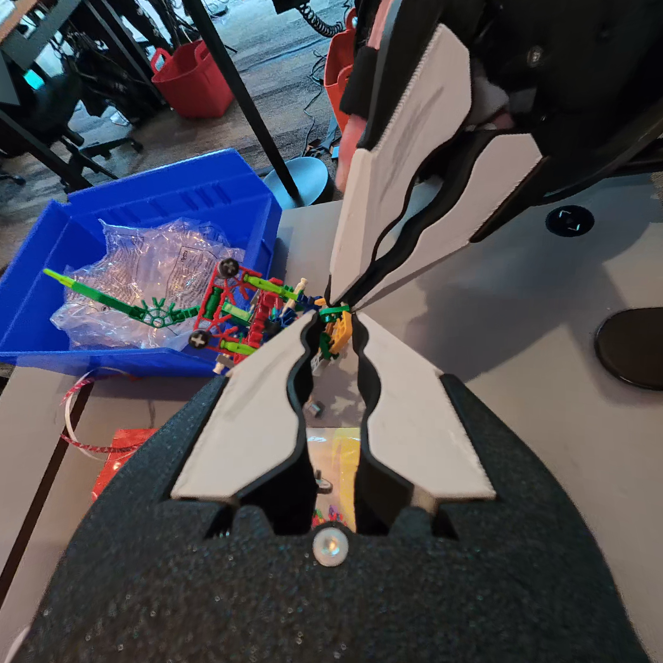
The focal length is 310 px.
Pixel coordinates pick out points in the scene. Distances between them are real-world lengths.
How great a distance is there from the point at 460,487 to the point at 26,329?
1.611 ft

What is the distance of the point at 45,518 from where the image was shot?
1.058 feet

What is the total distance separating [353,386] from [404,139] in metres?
0.20

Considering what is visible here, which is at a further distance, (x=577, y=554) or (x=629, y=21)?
(x=629, y=21)

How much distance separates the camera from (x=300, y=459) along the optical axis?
2.71 inches

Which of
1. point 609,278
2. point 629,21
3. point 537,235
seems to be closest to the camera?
point 629,21

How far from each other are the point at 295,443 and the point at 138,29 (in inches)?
143.04

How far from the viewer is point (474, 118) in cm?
13.8

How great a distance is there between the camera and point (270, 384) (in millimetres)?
91

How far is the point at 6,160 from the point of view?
3.26m

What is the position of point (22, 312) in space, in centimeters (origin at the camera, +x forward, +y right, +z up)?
(37.0, -35.6, 2.1)

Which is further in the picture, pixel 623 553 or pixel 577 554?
pixel 623 553

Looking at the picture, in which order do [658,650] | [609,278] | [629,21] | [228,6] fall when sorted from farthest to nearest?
1. [228,6]
2. [609,278]
3. [658,650]
4. [629,21]

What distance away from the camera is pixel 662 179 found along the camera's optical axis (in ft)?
3.26

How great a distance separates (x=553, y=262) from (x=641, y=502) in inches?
7.14

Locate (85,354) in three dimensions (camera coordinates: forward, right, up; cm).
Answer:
(25.7, -19.9, -2.0)

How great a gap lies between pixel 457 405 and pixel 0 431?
0.57 metres

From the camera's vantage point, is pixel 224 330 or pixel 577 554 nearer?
pixel 577 554

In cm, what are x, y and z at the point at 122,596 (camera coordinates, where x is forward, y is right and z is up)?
(4.5, -3.1, -3.9)

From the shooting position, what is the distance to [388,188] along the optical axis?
0.12 m

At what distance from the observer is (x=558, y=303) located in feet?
0.81

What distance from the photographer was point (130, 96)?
237.5 centimetres

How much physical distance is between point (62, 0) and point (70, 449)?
7.739 feet
